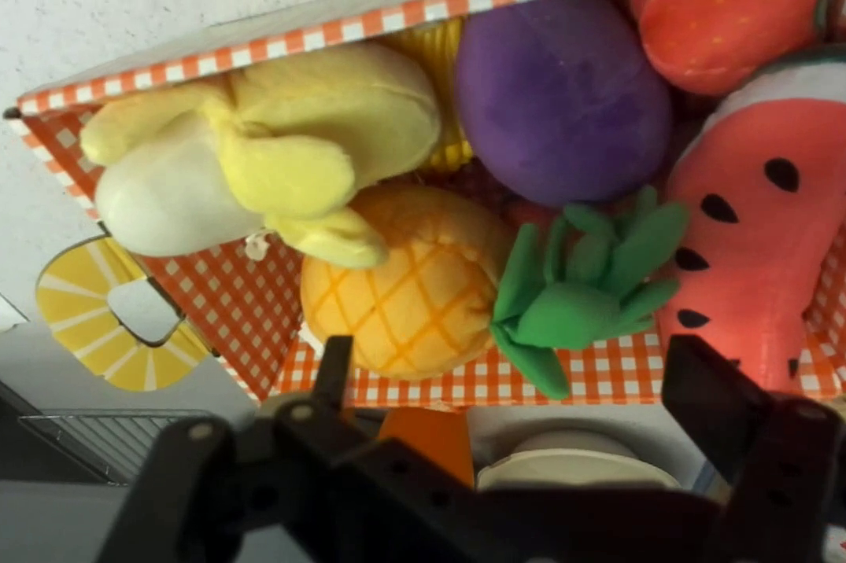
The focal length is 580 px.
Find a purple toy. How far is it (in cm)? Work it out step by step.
Location: (557, 98)
Opposite edges: (461, 125), (663, 79)
Size in pixels = sqrt((663 - 461)**2 + (125 - 79)**2) = 207 px
Actual size ~ 6.8 cm
Depth = focal length * actual size / size in pixels = 580 * 6.8 / 207 = 19.1 cm
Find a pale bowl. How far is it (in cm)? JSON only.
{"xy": [574, 461], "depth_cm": 41.2}
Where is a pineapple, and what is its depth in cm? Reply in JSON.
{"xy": [400, 292], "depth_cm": 20.8}
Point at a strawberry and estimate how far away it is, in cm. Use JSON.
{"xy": [722, 33], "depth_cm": 16.8}
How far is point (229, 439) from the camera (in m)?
0.108
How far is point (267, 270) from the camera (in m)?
0.284
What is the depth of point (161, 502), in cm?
9.0
